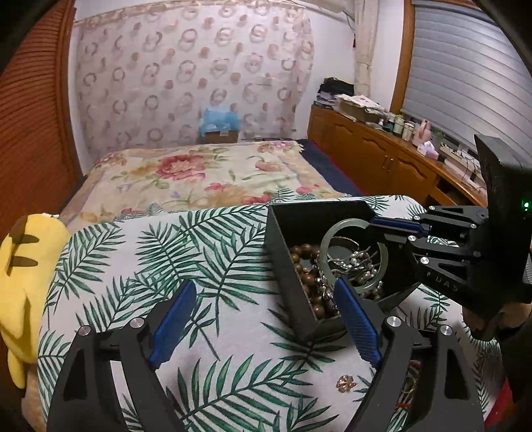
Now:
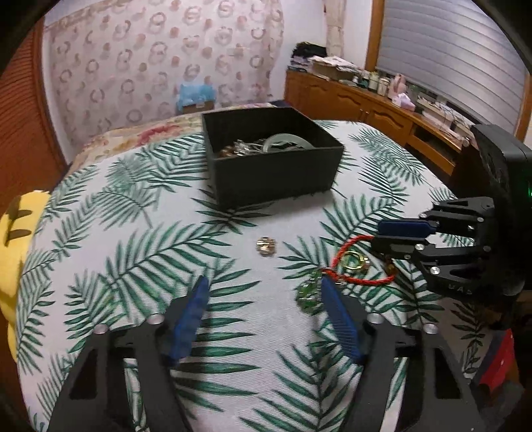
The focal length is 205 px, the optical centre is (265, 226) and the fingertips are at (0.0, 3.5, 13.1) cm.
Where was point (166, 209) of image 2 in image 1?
[232, 335]
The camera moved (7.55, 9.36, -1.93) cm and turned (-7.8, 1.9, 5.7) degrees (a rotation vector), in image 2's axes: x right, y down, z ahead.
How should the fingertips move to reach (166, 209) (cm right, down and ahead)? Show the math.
In image 1: (232, 335)
Lens distortion: too large to triangulate
Estimated depth ≈ 19.0 cm
Right of the camera ≈ -10.1 cm
Down from the camera ≈ -1.7 cm
From the fingertips = (right, down, depth) - fingertips = (-10.1, -1.7, 19.0) - (0.0, 3.5, 13.1) = (-10.1, -5.2, 5.9) cm
Between the fingers? no
